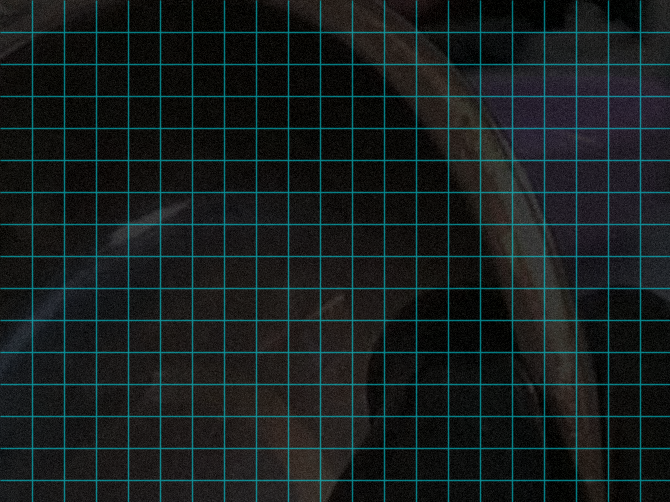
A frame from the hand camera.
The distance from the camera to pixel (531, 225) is 0.08 m.
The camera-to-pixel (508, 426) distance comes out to 0.07 m.
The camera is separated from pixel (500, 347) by 0.08 m.
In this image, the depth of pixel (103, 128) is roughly 0.16 m.
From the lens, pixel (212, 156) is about 0.16 m away.
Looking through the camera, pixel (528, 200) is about 0.09 m away.
